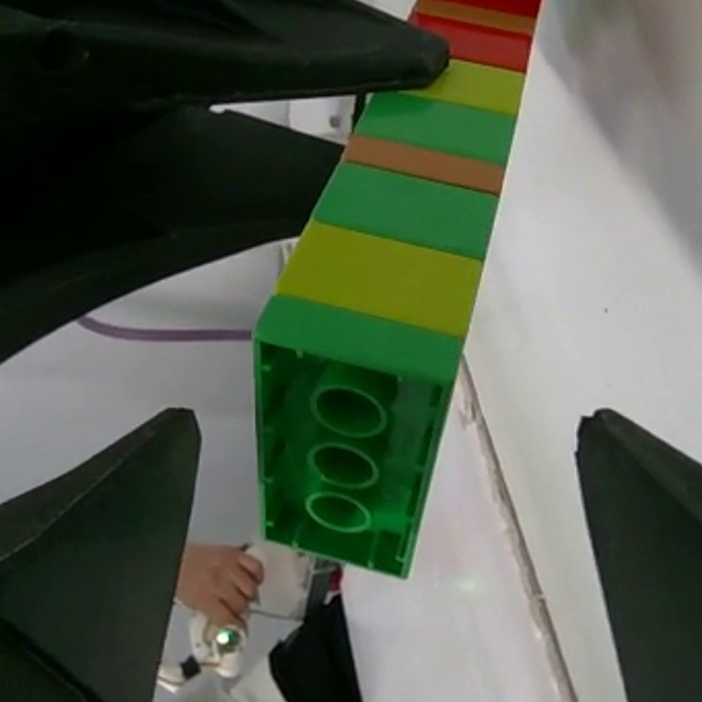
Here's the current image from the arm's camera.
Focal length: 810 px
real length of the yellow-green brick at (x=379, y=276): 3 cm
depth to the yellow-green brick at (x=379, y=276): 13 cm
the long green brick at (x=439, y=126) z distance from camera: 16 cm
